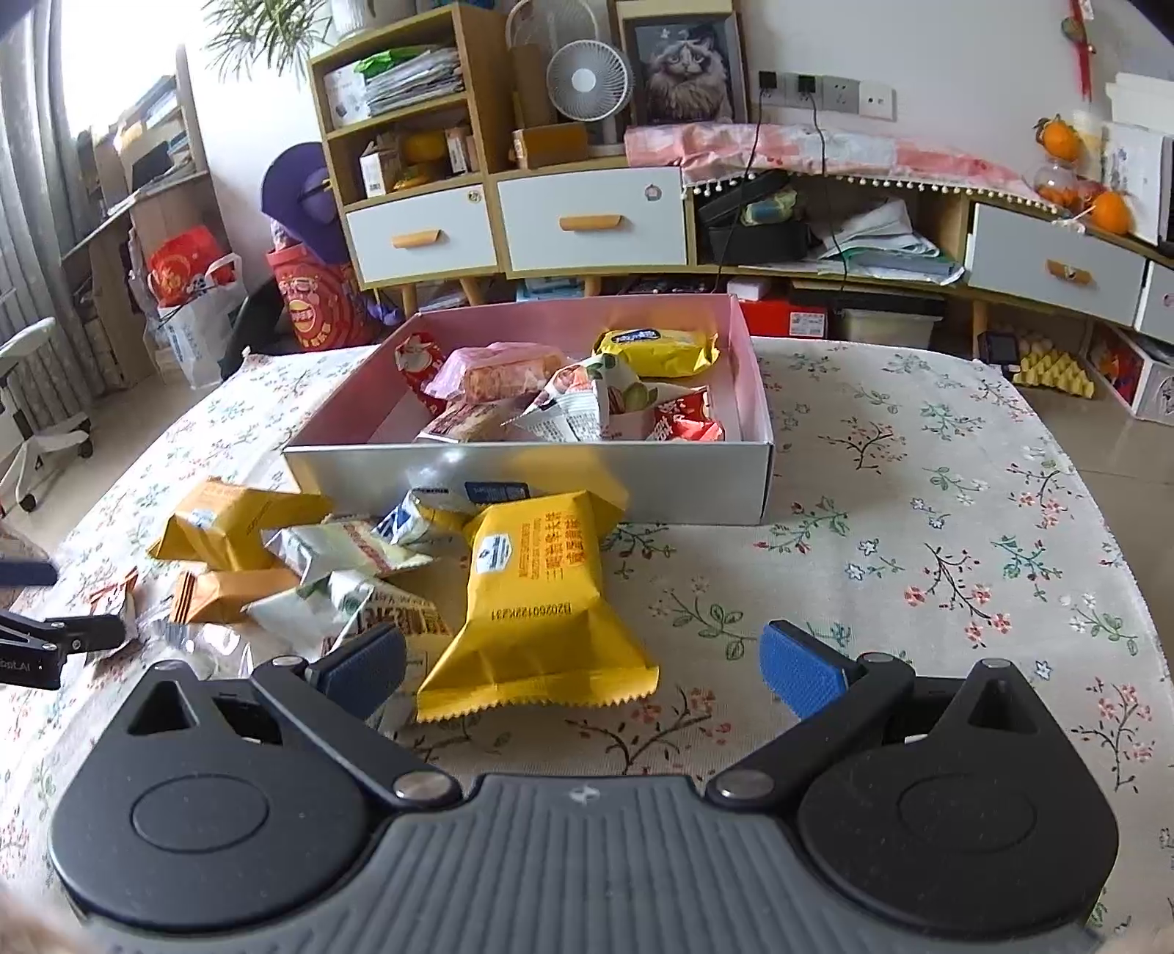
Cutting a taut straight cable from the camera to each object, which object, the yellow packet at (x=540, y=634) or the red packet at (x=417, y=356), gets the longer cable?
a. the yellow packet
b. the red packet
b
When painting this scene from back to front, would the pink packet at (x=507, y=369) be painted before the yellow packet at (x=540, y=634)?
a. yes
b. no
a
